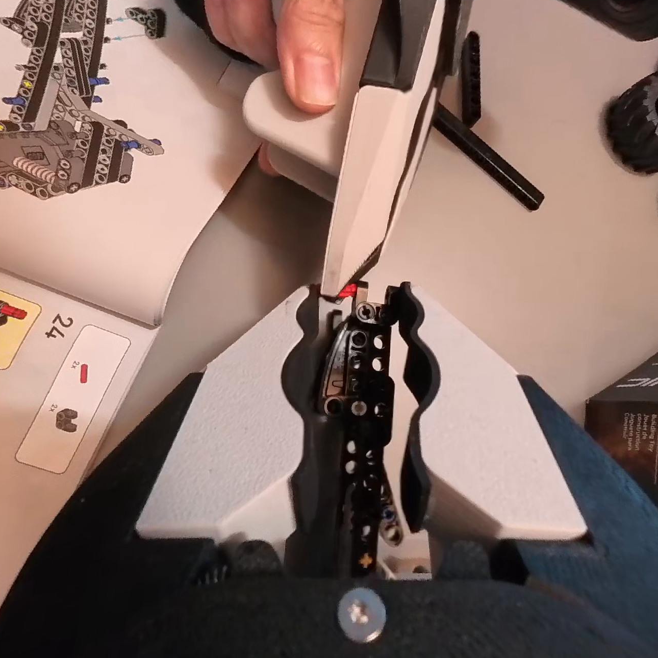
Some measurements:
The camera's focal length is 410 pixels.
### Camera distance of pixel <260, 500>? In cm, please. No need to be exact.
Around 7 cm.

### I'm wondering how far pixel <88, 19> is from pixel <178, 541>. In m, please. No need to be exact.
Just about 0.22 m.

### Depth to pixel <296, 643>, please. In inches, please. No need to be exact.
Depth: 2 in.

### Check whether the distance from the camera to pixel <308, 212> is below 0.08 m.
no

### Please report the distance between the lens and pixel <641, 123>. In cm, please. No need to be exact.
Its depth is about 22 cm.

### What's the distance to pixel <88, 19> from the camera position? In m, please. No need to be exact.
0.19 m.

